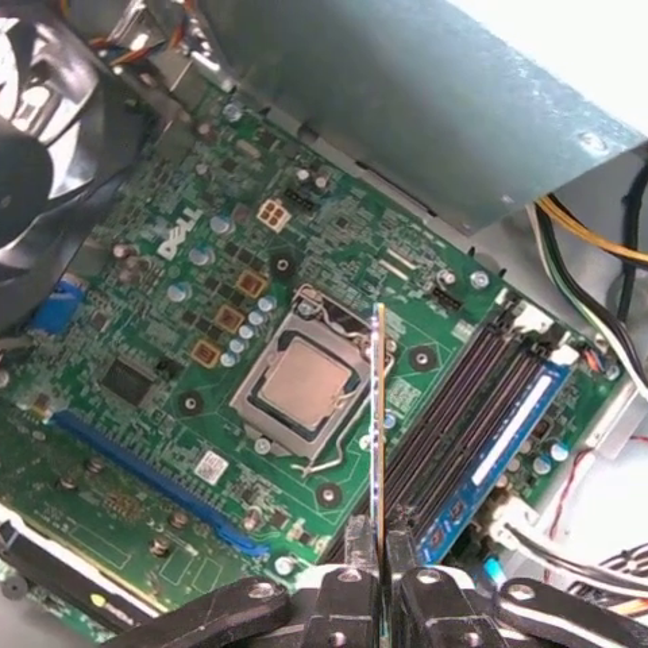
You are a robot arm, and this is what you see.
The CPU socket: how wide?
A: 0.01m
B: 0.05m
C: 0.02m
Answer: B
